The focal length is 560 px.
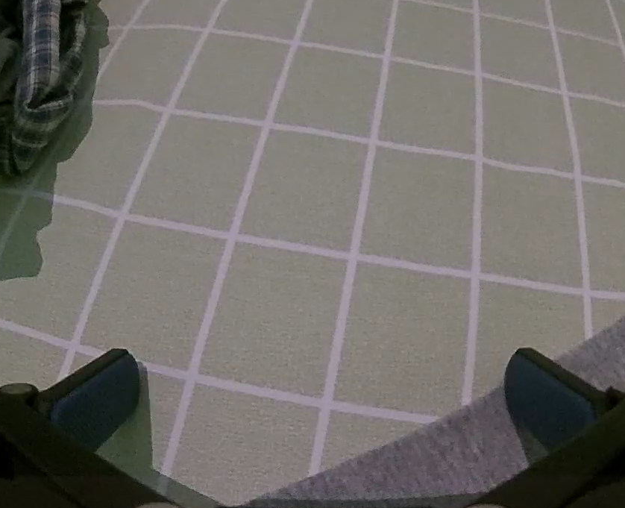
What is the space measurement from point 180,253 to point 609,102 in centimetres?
17.9

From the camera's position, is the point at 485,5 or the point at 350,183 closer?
the point at 350,183

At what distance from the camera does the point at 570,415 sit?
0.349 feet

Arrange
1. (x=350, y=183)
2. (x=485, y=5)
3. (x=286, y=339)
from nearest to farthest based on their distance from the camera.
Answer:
(x=286, y=339), (x=350, y=183), (x=485, y=5)

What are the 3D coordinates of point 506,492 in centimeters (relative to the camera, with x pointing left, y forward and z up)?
(-2.5, 6.6, -3.2)

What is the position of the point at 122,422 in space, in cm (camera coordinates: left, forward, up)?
(4.8, 13.1, -4.3)

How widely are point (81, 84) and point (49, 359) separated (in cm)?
11.3

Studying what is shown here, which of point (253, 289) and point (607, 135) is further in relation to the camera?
point (607, 135)

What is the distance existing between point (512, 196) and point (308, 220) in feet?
0.23

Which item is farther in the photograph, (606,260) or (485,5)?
(485,5)

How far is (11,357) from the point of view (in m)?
0.15

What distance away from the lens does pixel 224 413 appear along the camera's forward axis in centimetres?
14.2

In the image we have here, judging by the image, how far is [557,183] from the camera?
0.597ft

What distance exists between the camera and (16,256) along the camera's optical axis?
0.536 ft

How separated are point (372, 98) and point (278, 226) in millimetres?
65

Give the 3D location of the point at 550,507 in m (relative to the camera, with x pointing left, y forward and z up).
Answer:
(-0.030, 0.062, -0.033)

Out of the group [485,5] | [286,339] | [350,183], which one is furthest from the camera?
[485,5]

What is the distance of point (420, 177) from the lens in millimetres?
182

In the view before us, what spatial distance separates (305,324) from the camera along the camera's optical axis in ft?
0.51

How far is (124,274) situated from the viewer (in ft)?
0.53

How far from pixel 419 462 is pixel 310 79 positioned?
0.461 feet

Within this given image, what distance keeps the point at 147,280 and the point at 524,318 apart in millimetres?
112

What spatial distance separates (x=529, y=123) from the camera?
7.72 inches
